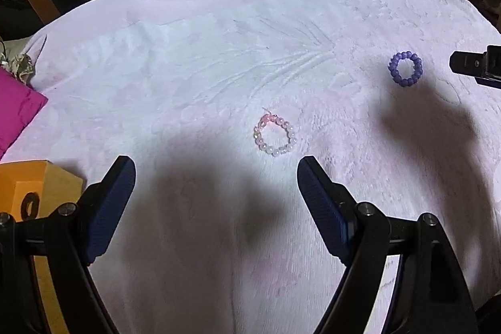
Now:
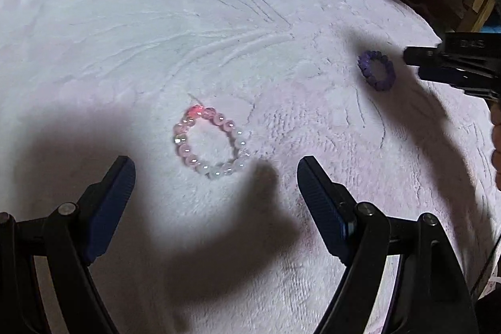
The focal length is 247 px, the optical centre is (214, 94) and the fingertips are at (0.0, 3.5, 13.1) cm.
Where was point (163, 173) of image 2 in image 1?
[247, 155]
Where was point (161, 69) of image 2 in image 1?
[245, 92]
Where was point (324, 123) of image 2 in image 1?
[349, 118]
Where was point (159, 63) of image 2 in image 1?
[244, 89]
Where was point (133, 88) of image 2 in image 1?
[228, 107]
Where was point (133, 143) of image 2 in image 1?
[229, 140]
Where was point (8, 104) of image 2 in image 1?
[145, 125]
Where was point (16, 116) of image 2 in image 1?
[152, 132]
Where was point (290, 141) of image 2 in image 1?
[323, 131]
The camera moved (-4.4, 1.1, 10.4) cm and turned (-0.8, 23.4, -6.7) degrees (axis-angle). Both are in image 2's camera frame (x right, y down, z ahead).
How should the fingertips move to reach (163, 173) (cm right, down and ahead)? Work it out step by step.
Match in image 1: (247, 155)
Lens distortion: too large to triangulate
Depth ≈ 13.4 cm
Right of the camera ≈ -2.9 cm
Down from the camera ≈ 4.5 cm
Offset = (right, down, depth) − fingertips = (-2.9, 4.5, 13.4) − (0.0, 3.5, 13.1) = (-2.9, 1.0, 0.3) cm
Between the fingers? maybe
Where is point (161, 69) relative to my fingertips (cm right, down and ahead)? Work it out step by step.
Match in image 1: (245, 92)
Lens distortion: small
Without the rotation = (245, 92) rotated by (0.8, -23.4, 6.7) degrees = (142, 86)
Disparity in x = 142 − 161 = -19 px
Pixels from centre = 142 − 214 = -72 px
Depth = (focal length × move right − pixels from centre × move ahead) / disparity = (247 × (-4.4) − (-72) × 10.4) / (-19) = (-1086.8 − (-748.8)) / (-19) = -338 / (-19) = 17.8 cm
Right of the camera = (x − centre x) × depth / focal length = (161 − 214) × 17.8 / 247 = -3.8 cm
Down from the camera = (y − centre y) × depth / focal length = (69 − 94) × 17.8 / 247 = -1.8 cm
Offset = (right, down, depth) − fingertips = (-3.8, -1.8, 17.8) − (0.0, 3.5, 13.1) = (-3.8, -5.3, 4.7) cm
Between the fingers? no
